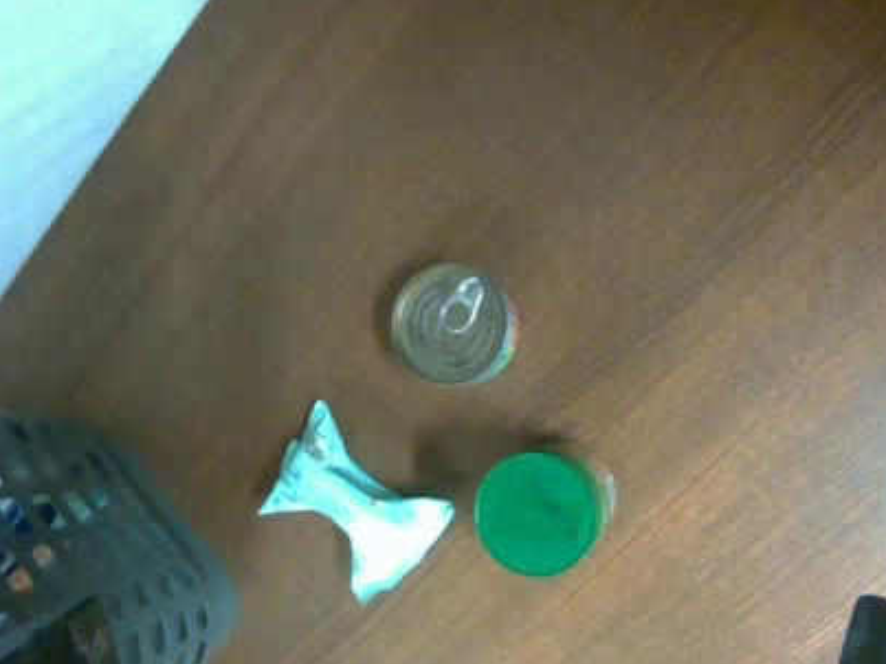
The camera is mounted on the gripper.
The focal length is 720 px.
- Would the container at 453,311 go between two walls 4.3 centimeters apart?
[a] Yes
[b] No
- b
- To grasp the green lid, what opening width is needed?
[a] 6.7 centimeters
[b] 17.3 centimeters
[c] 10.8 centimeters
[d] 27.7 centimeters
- a
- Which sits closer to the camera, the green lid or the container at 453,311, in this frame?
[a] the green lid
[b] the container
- a
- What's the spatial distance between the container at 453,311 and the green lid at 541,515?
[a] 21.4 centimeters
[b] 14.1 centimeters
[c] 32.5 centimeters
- b
